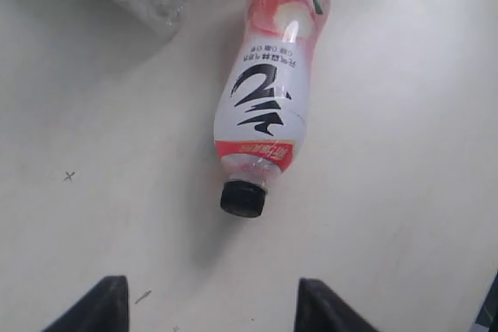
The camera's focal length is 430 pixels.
width of the cap at <243, 198> (centimetres)? No need to be exact. Just the number.
3
